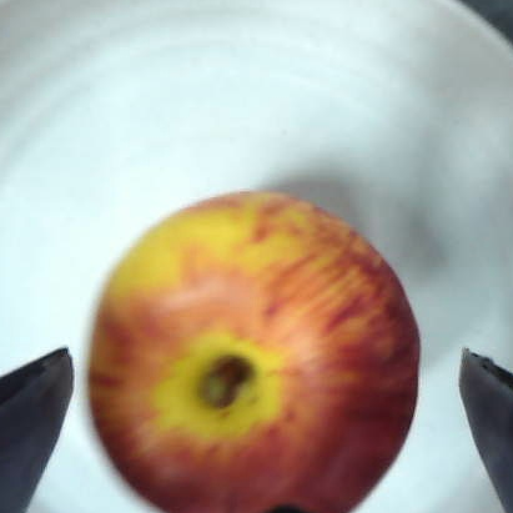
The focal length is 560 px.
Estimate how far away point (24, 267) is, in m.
0.166
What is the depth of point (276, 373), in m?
0.100
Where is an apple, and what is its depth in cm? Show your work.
Position in the image: (254, 360)
Opposite edges: (89, 391), (417, 334)
Span in the image = √((417 − 89)² + (391 − 334)²) = 333 px
Physical span ≈ 6.4 cm
Depth = focal length × physical span / span in the image = 560 × 6.4 / 333 = 10.8 cm
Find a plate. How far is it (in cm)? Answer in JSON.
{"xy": [112, 91], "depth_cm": 16.0}
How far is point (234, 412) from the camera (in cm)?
10.3
